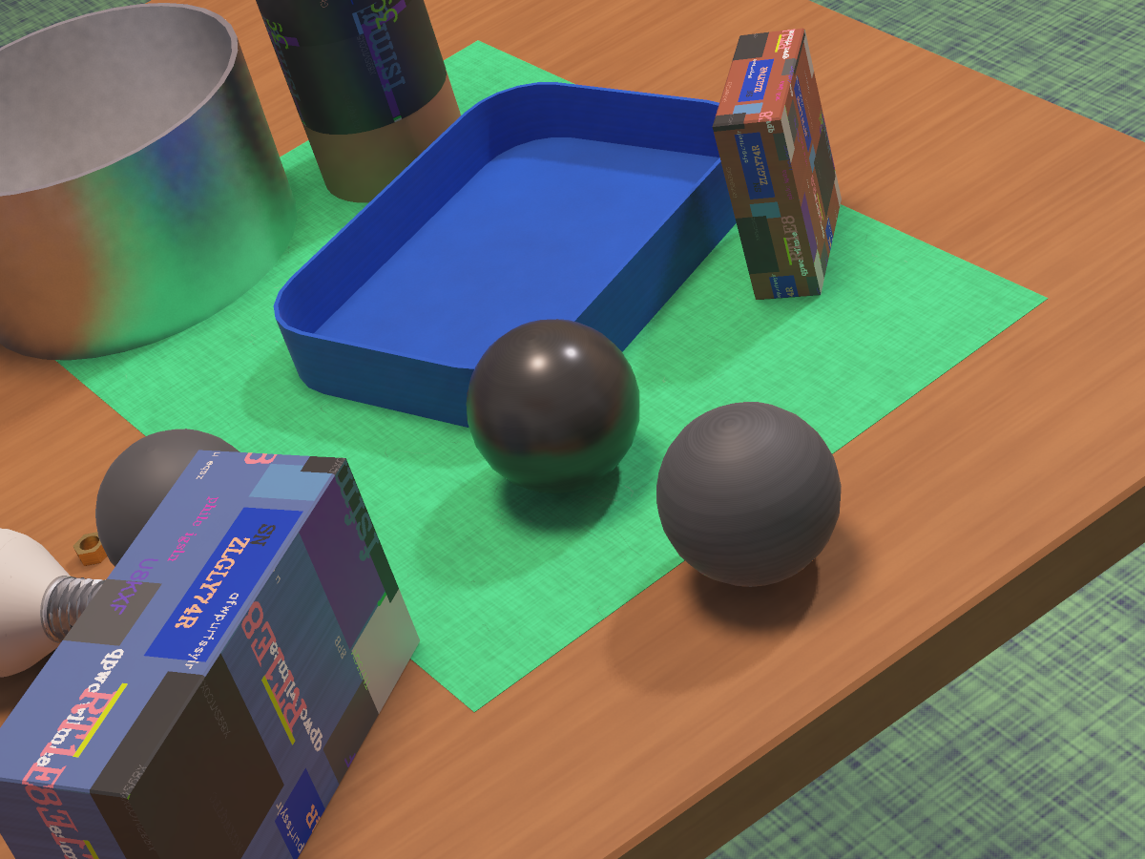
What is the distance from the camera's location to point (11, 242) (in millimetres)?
1034

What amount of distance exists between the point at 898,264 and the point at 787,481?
207 millimetres

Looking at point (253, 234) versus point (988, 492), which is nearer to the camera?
point (988, 492)

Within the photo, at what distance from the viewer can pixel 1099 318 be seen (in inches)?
35.66

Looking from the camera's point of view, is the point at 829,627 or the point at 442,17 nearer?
the point at 829,627

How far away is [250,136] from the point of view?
1073mm

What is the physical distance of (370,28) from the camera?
1065 millimetres

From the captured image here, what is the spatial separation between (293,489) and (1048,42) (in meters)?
1.866

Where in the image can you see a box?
(778, 164)

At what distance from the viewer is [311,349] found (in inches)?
38.74

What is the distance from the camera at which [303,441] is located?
3.206 feet

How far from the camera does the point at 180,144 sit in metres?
1.030

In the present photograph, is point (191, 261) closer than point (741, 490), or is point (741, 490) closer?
point (741, 490)

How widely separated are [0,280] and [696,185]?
1.073 feet

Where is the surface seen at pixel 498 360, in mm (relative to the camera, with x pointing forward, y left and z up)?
(872, 28, 27)

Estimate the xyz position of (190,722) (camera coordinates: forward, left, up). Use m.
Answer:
(0.723, 0.121, -0.093)

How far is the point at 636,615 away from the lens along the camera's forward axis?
83.8 centimetres

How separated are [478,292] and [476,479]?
0.430 ft
